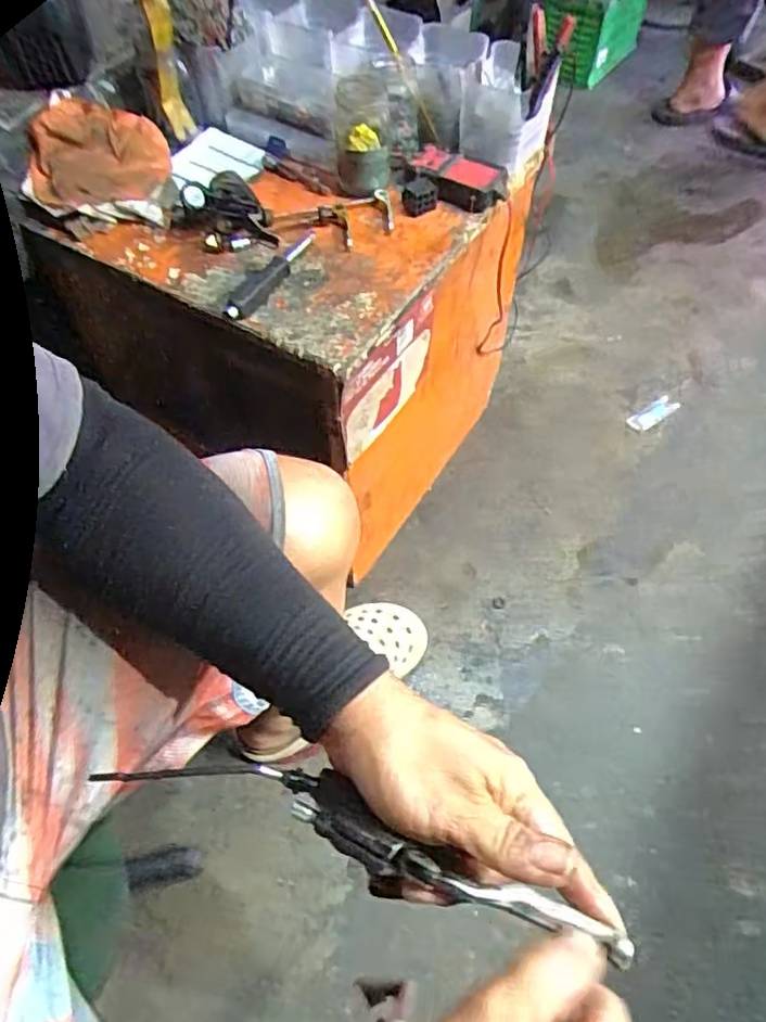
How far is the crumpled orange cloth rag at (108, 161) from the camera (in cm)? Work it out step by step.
Opposite edges: (30, 153), (170, 153)
True size ≈ 15.6 cm
Apparent size = 170 − 30 = 140 px
Focal length ≈ 670 px
Distance = focal length × true size / apparent size = 670 × 15.6 / 140 = 74.7 cm
